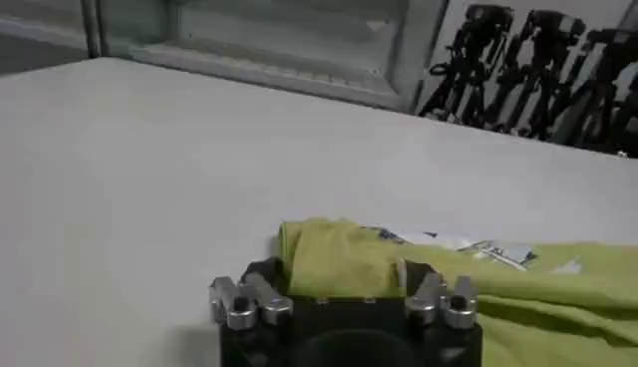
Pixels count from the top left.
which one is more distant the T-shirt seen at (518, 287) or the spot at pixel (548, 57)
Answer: I'd go with the spot at pixel (548, 57).
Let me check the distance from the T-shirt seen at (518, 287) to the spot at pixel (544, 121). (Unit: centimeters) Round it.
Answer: Best guess: 144cm.
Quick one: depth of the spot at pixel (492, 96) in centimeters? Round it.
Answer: 127cm.
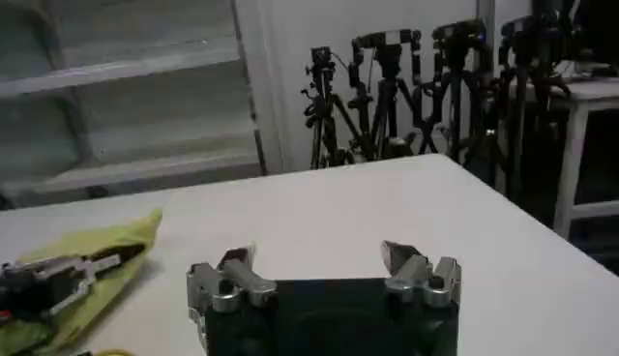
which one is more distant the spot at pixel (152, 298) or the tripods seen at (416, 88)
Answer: I'd go with the tripods seen at (416, 88).
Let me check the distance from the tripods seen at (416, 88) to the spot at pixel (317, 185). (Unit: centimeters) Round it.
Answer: Best guess: 92cm.
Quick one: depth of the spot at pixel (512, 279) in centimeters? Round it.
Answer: 32cm.
